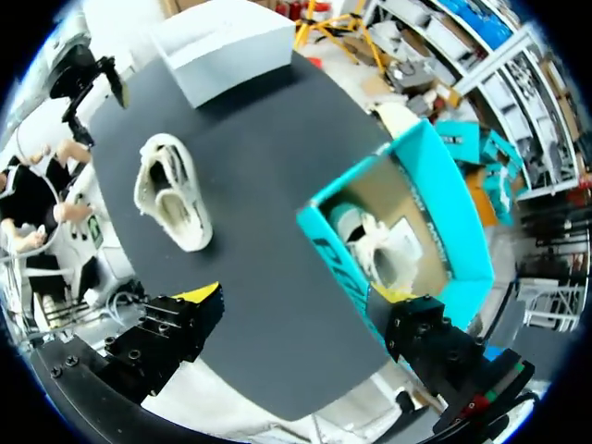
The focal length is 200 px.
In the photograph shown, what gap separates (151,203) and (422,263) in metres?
0.590

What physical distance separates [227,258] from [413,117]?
1.471 m

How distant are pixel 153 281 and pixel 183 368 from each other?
46.76 inches

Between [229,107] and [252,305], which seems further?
[229,107]

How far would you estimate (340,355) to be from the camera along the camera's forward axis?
0.356 metres

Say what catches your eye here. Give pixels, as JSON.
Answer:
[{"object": "white block", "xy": [223, 42]}]

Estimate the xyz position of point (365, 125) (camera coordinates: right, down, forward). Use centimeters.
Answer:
(17.3, -23.2, 42.3)

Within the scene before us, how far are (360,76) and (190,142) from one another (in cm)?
173.0

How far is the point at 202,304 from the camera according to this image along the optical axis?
0.075 metres

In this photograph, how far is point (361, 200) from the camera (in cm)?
39.5

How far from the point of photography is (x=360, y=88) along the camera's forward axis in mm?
1350

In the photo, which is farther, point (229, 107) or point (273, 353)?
point (229, 107)

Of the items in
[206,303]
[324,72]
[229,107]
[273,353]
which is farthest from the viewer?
[324,72]

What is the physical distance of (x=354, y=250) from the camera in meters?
0.314

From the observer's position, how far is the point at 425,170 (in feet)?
1.109

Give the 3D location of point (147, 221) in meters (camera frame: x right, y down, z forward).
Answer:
(-0.322, 0.005, 0.337)

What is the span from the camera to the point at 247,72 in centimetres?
37.3

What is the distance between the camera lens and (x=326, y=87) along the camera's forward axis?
1.389ft
